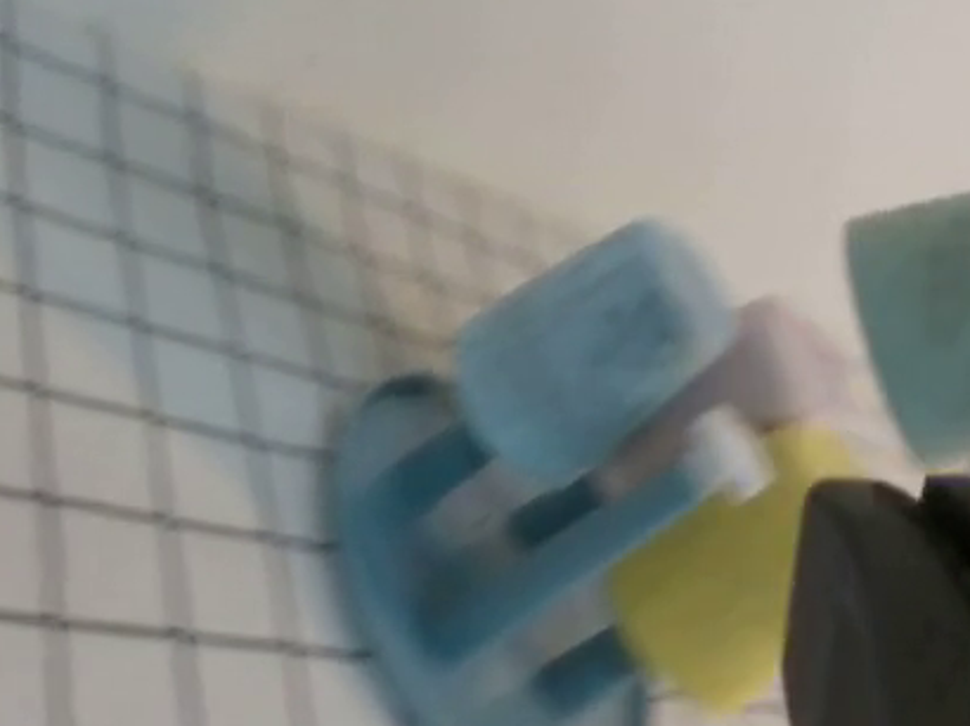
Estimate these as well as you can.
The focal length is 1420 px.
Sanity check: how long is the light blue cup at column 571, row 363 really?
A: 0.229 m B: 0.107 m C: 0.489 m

B

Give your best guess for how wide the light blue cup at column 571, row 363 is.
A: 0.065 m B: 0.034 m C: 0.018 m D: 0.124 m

A

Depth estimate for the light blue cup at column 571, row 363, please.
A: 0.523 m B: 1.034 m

A

